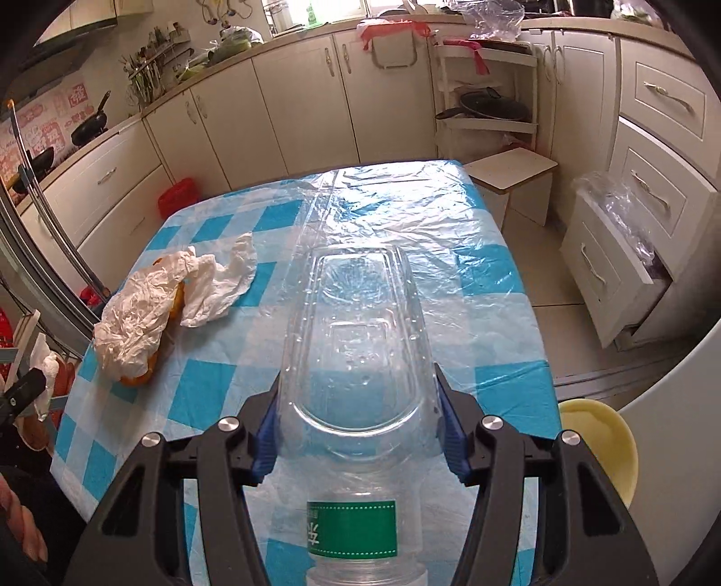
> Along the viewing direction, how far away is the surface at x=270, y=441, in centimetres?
approx. 8.0cm
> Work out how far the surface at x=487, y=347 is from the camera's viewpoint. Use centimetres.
approx. 16.3cm
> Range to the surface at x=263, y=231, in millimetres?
approx. 303mm
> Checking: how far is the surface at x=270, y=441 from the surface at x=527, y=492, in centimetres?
approx. 12.7cm
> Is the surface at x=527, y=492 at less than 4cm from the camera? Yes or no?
no
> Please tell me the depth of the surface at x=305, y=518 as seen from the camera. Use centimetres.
approx. 11.5cm
